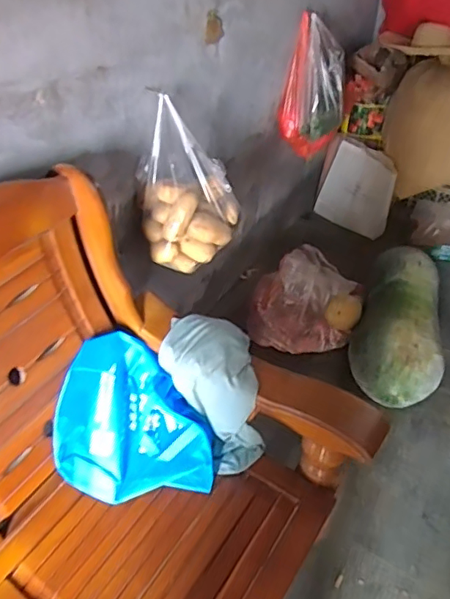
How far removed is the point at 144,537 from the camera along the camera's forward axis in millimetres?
1106

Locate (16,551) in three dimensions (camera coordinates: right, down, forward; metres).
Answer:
(-0.420, 0.507, 1.088)

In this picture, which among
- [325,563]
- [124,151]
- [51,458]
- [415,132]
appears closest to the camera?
[51,458]

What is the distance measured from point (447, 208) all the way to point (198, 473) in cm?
165.4

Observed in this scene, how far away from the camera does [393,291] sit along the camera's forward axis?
6.005 ft

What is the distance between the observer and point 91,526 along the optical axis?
1128 millimetres

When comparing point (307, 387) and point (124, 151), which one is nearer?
point (307, 387)

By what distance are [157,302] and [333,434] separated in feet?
1.639

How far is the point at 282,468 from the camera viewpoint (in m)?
1.209

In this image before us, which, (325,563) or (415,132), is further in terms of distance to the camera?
(415,132)

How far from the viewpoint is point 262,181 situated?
2009mm

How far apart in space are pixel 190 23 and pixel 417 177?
1.269 metres

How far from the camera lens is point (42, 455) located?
3.643 feet

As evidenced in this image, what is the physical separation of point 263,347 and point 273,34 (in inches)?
39.94

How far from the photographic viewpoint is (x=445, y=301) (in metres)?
2.265

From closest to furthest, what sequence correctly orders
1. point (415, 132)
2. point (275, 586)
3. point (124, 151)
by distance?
point (275, 586) < point (124, 151) < point (415, 132)

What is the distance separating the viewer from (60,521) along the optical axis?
3.727 feet

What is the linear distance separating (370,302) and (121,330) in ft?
3.311

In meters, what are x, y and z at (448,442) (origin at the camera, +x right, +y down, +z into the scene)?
(0.647, 0.415, 1.588)

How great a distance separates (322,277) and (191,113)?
74.7cm

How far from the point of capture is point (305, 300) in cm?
180.8

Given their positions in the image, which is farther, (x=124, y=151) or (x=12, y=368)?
(x=124, y=151)

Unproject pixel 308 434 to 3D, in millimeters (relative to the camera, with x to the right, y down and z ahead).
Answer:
(162, 263, 1059)
